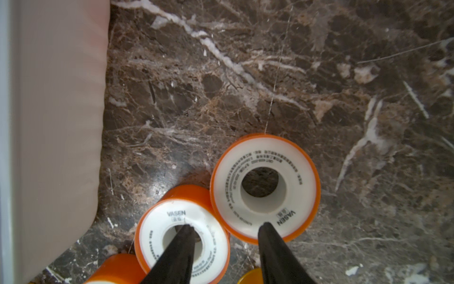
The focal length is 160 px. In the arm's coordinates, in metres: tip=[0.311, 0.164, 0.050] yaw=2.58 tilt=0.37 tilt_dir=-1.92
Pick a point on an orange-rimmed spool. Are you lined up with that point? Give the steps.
Orange-rimmed spool: pixel (289, 207)
Where the gripper would land: (229, 213)
Gap right in the picture ≈ 0.042 m
Gap up in the picture ≈ 0.006 m
Picture right, in the arm's axes = (cos(yaw), sin(yaw)) = (cos(2.58), sin(2.58)) = (-0.846, 0.533)
Picture up, in the arm's axes = (-sin(yaw), cos(yaw)) = (-0.533, -0.846)
Move = gap right × picture right + gap up × picture up = 0.042 × (-0.846, 0.533) + 0.006 × (-0.533, -0.846) = (-0.039, 0.017) m
Target = tip + move = (0.311, 0.164) + (-0.039, 0.017) = (0.272, 0.181) m
Length of the move = √((-0.039)² + 0.017²) = 0.043 m
Lined up (within 0.02 m)? 0.043 ≥ 0.02, so no
